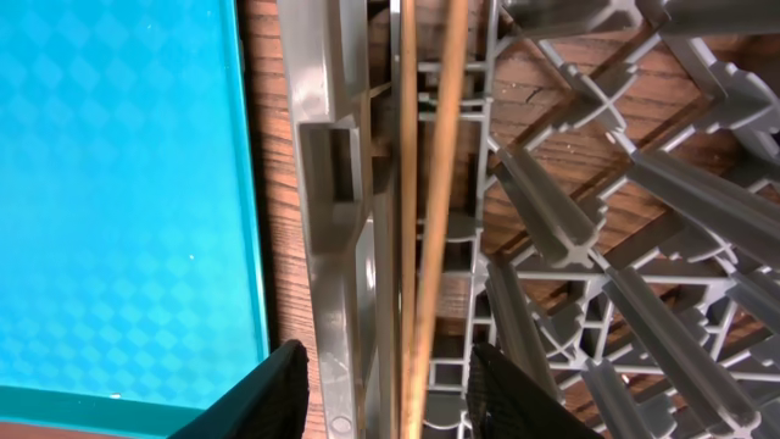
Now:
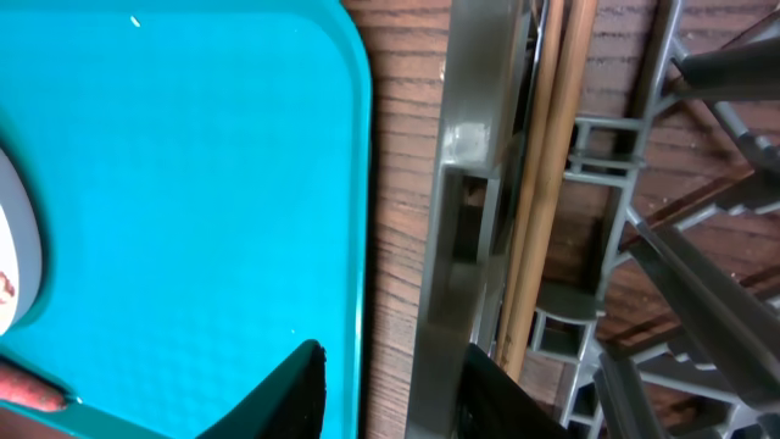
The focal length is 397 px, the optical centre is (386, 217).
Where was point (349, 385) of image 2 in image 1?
[256, 300]
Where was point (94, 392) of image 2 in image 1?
out of view
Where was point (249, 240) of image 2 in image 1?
[127, 168]
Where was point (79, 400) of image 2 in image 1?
out of view
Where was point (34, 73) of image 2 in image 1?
out of view
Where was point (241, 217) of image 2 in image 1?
[115, 143]
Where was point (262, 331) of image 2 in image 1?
[159, 262]
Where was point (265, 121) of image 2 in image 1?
[122, 31]
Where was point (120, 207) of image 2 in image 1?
out of view
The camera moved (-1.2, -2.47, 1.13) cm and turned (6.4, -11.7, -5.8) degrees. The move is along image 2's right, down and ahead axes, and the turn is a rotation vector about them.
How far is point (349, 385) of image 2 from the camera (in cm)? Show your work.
Match in image 1: (256, 300)
Lens distortion: small
With the camera's turn undone = (256, 300) rotated by (-6.4, 11.7, 5.8) degrees = (329, 333)
Disparity in y = 333 - 385 = -52 px
Pixels from centre = 333 - 217 = 116 px
Depth = (focal length × move down - pixels from centre × move ahead) / disparity = (397 × (-2.47) - 116 × 1.13) / (-52) = (-980.59 - 131.08) / (-52) = -1111.67 / (-52) = 21.4 cm
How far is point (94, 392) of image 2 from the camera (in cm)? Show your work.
Match in image 1: out of view, so can't triangulate
Depth by eye ≈ 29.6 cm
